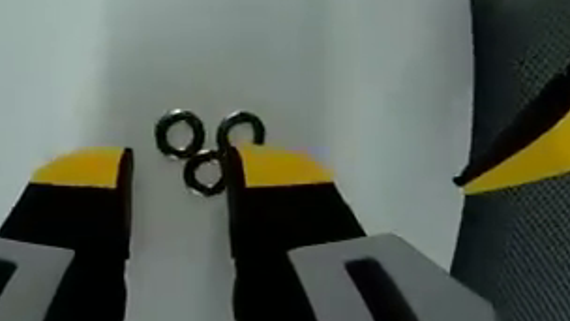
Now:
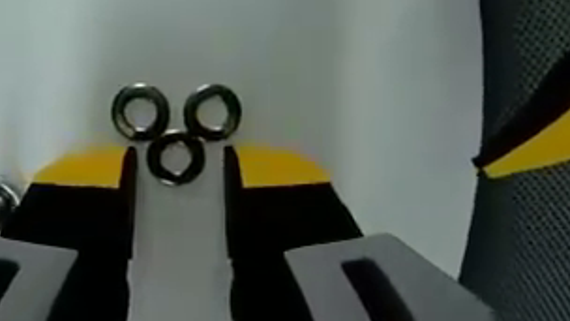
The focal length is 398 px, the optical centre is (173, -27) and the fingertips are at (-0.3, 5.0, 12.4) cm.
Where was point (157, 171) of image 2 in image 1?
[191, 183]
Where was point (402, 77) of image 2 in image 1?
[399, 105]
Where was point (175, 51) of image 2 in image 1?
[188, 74]
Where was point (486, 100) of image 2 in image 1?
[475, 125]
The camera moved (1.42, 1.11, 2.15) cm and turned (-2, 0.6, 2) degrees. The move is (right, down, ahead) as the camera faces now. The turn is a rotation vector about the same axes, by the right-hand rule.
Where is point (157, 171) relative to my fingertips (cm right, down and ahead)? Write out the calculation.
Match in image 1: (191, 183)
Lens distortion: too large to triangulate
Depth by eye: about 12.3 cm
Right of the camera: about -0.5 cm
Down from the camera: about 6.7 cm
From the fingertips = (right, down, depth) - fingertips = (-0.5, 6.7, 12.3) - (-0.3, 5.0, 12.4) = (-0.2, 1.7, -0.1) cm
If I closed now, would that point be between the fingertips? maybe
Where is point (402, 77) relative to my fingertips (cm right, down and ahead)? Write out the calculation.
Match in image 1: (399, 105)
Lens distortion: too large to triangulate
Depth by eye: about 13.3 cm
Right of the camera: about 8.9 cm
Down from the camera: about 4.1 cm
From the fingertips = (right, down, depth) - fingertips = (8.9, 4.1, 13.3) - (-0.3, 5.0, 12.4) = (9.2, -0.9, 0.9) cm
If I closed now, would that point be between the fingertips? no
